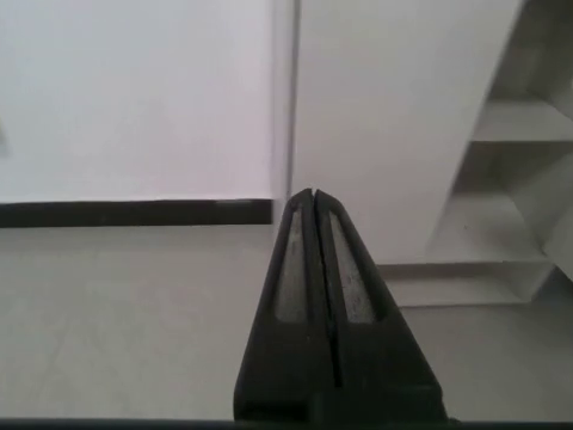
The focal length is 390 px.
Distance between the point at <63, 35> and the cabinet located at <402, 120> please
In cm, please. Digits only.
53.6
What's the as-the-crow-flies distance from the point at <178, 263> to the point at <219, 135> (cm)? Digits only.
26.2
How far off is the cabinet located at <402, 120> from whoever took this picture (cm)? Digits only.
46.2
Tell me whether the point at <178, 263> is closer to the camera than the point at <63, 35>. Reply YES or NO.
NO
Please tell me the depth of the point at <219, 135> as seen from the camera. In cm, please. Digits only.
72.4
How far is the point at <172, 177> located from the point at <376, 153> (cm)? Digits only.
44.1
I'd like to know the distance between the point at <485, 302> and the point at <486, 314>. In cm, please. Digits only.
2.3
